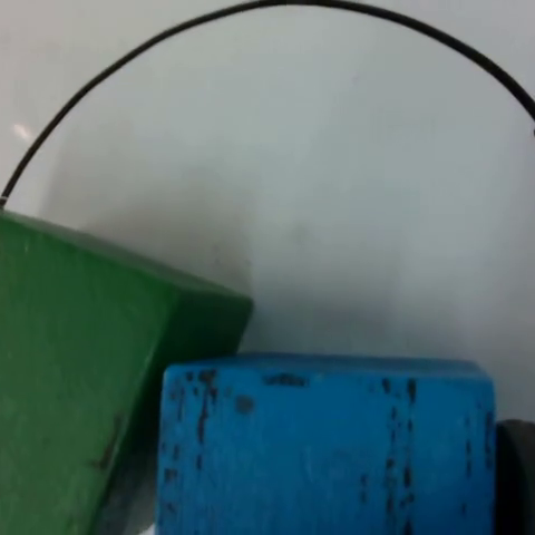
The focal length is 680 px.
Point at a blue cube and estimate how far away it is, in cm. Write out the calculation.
Location: (328, 446)
Edge pixels: (158, 444), (495, 444)
Size in the image = 495 - 158 = 337 px
True size ≈ 5.0 cm
Depth = focal length · true size / size in the image = 680 · 5.0 / 337 = 10.1 cm
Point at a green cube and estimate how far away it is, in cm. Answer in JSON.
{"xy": [44, 357], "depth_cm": 11.4}
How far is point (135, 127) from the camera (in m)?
0.171
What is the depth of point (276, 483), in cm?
10.1
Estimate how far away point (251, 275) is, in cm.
16.0
